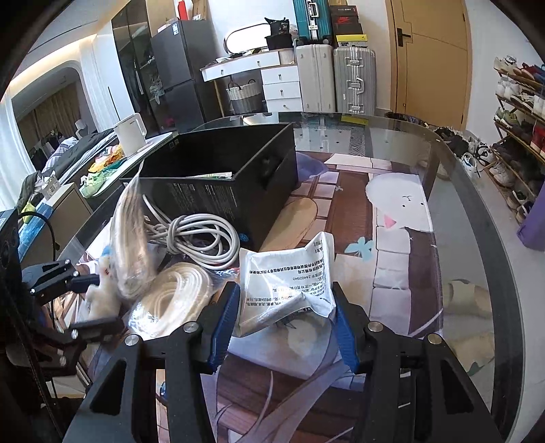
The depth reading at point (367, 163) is twenty-seven centimetres.
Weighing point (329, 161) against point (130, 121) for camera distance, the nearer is point (329, 161).
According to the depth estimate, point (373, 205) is twenty-one centimetres from the camera.
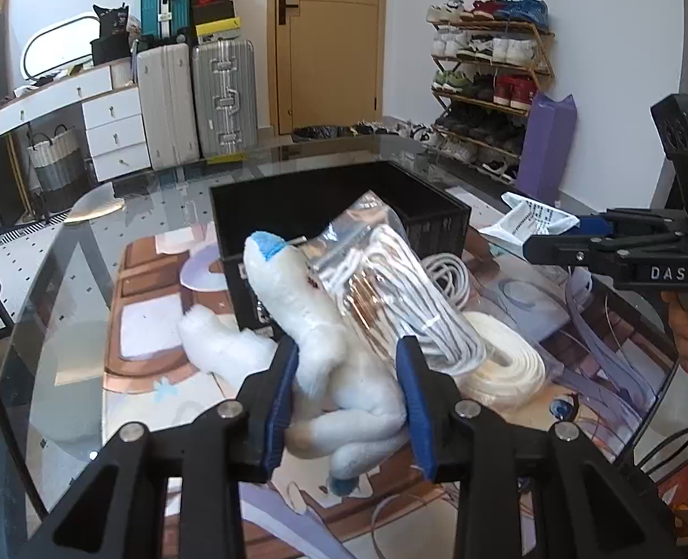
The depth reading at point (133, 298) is twenty-five centimetres.
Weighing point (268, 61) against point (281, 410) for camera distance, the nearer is point (281, 410).
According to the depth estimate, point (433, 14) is one hundred thirty-seven centimetres from the camera.
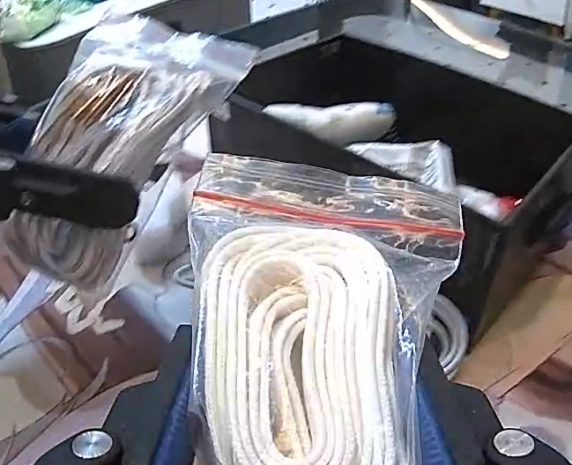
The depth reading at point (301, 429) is ten centimetres.
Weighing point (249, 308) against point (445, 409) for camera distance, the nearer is point (445, 409).
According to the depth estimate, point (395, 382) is eleven centimetres from the camera.
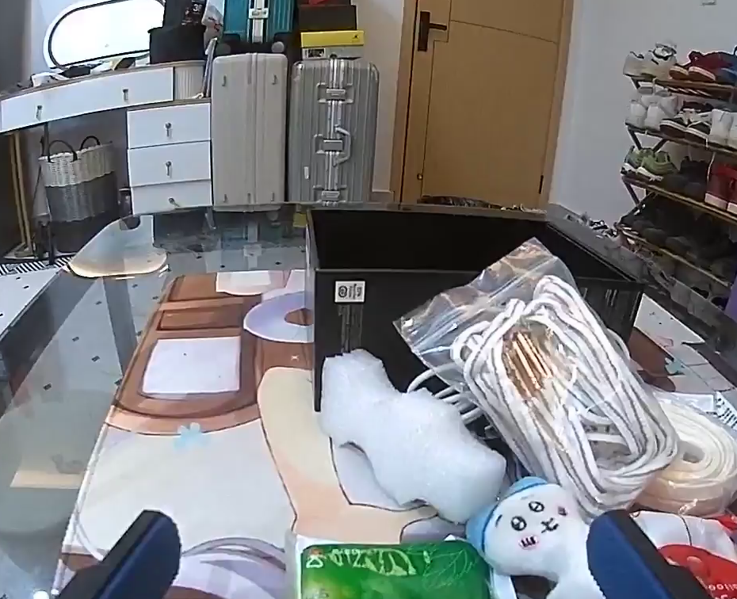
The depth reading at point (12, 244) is one hundred eighty-four centimetres.
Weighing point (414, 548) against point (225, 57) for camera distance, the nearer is point (414, 548).
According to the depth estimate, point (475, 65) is two hundred thirty-two centimetres from the camera.
